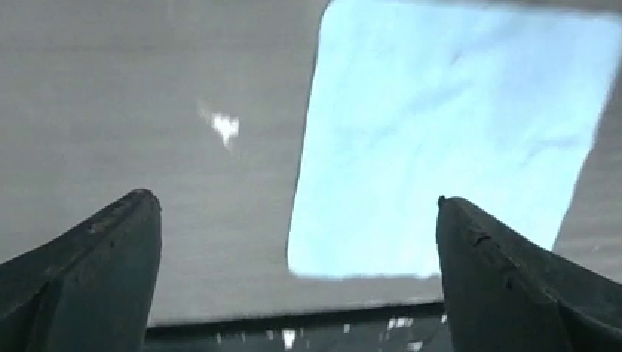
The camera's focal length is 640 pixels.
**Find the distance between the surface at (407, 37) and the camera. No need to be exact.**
about 26 cm

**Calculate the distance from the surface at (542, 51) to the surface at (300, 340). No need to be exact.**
about 18 cm

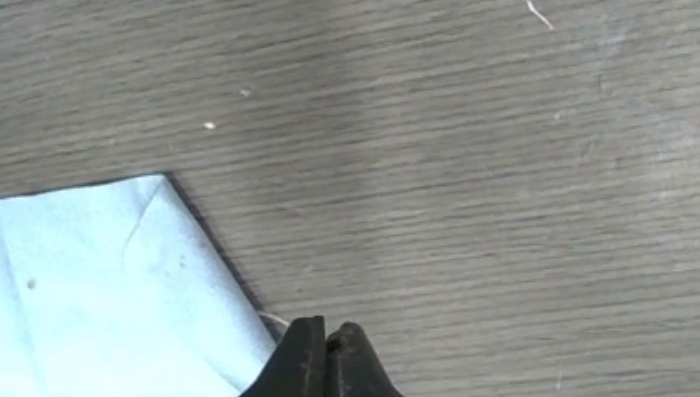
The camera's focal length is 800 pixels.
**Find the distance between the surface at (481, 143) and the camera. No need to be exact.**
about 18 cm

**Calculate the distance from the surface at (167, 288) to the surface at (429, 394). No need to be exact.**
about 7 cm

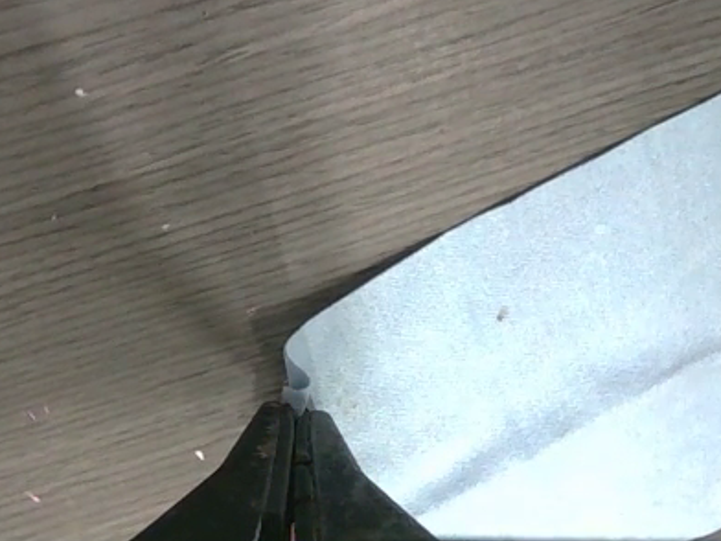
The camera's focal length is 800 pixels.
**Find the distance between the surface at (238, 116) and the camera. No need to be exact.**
about 13 cm

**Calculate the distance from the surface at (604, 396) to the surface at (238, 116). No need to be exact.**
about 11 cm

